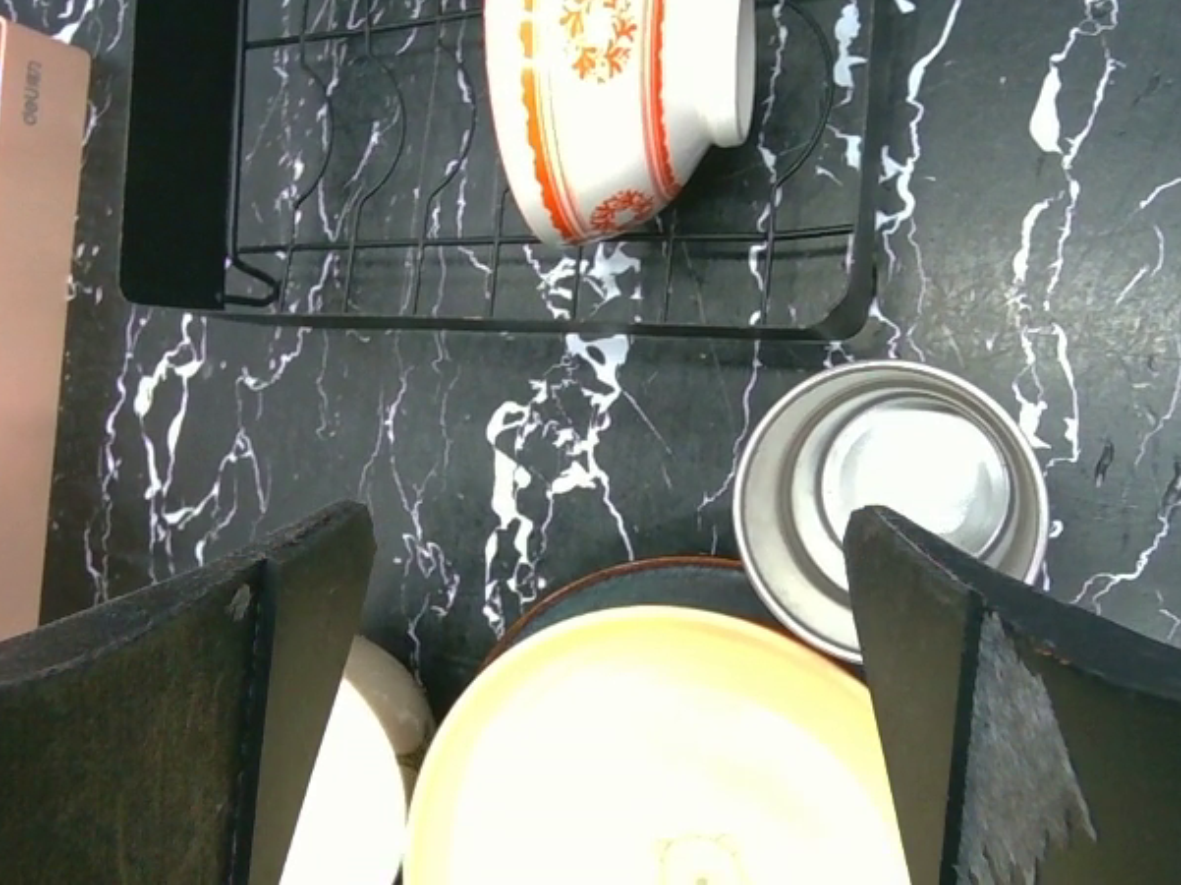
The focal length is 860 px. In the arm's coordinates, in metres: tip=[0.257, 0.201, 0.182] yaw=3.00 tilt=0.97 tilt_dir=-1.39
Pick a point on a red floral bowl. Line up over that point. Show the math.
Red floral bowl: pixel (600, 79)
Spot straight below the gripper: (747, 495)
Offset right in the picture ≈ -0.032 m
Offset up in the picture ≈ 0.109 m
Picture right, in the arm's axes = (cos(yaw), sin(yaw)) = (cos(3.00), sin(3.00)) = (-0.990, 0.141)
Picture up, in the arm's axes = (-sin(yaw), cos(yaw)) = (-0.141, -0.990)
Move = offset right × picture right + offset up × picture up = -0.032 × (-0.990, 0.141) + 0.109 × (-0.141, -0.990) = (0.016, -0.112) m
Goal = tip + move = (0.257, 0.201) + (0.016, -0.112) = (0.273, 0.089) m
Length of the move = √(0.016² + (-0.112)²) = 0.113 m
Lined up to begin with (within 0.02 m)? 0.113 ≥ 0.02, so no
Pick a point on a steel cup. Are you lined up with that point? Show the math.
Steel cup: pixel (893, 471)
Spot straight below the gripper: (747, 495)
Offset right in the picture ≈ 0.034 m
Offset up in the picture ≈ 0.006 m
Picture right, in the arm's axes = (cos(yaw), sin(yaw)) = (cos(3.00), sin(3.00)) = (-0.990, 0.141)
Picture up, in the arm's axes = (-sin(yaw), cos(yaw)) = (-0.141, -0.990)
Move = offset right × picture right + offset up × picture up = 0.034 × (-0.990, 0.141) + 0.006 × (-0.141, -0.990) = (-0.035, -0.001) m
Goal = tip + move = (0.257, 0.201) + (-0.035, -0.001) = (0.222, 0.200) m
Length of the move = √((-0.035)² + (-0.001)²) = 0.035 m
Lined up (within 0.02 m)? 0.035 ≥ 0.02, so no
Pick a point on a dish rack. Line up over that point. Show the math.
Dish rack: pixel (500, 313)
Spot straight below the gripper: (747, 495)
Offset right in the picture ≈ -0.130 m
Offset up in the picture ≈ 0.068 m
Picture right, in the arm's axes = (cos(yaw), sin(yaw)) = (cos(3.00), sin(3.00)) = (-0.990, 0.141)
Picture up, in the arm's axes = (-sin(yaw), cos(yaw)) = (-0.141, -0.990)
Move = offset right × picture right + offset up × picture up = -0.130 × (-0.990, 0.141) + 0.068 × (-0.141, -0.990) = (0.119, -0.086) m
Goal = tip + move = (0.257, 0.201) + (0.119, -0.086) = (0.376, 0.115) m
Length of the move = √(0.119² + (-0.086)²) = 0.147 m
Lined up to begin with (within 0.02 m)? 0.147 ≥ 0.02, so no
